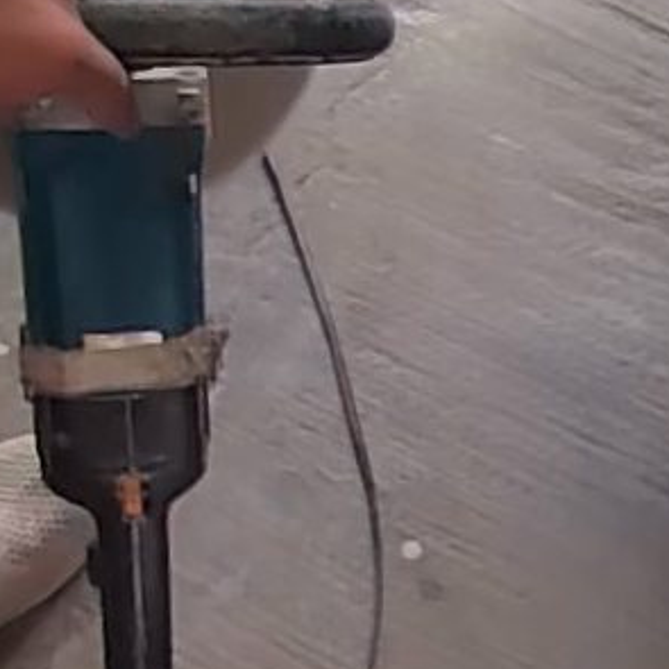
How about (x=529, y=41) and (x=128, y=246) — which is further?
(x=529, y=41)

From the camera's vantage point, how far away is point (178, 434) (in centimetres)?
58.6

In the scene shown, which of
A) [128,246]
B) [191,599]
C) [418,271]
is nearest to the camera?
[128,246]

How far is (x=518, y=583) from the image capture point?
92.0cm

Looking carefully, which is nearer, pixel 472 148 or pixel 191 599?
pixel 191 599

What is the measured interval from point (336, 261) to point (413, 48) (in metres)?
0.213

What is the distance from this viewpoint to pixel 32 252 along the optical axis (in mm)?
567

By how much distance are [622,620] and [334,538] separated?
0.206 metres

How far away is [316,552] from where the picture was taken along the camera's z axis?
92.0 cm

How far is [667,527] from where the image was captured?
93.5 cm

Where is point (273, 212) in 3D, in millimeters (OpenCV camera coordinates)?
(-49, -98, 1034)

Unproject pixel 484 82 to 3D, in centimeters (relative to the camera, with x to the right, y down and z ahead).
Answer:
(12.5, -21.1, 108.9)

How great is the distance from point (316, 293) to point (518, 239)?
166mm

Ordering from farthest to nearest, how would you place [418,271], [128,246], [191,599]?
1. [418,271]
2. [191,599]
3. [128,246]

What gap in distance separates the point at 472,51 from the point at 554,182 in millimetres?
141

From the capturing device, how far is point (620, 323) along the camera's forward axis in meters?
0.993

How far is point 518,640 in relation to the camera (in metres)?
0.902

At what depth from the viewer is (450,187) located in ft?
3.434

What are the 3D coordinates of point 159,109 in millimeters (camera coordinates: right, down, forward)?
(-74, -95, 547)

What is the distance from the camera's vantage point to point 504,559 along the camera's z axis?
0.926 m

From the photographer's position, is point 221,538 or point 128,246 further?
point 221,538

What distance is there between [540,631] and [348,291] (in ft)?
0.951

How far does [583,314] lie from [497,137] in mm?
171
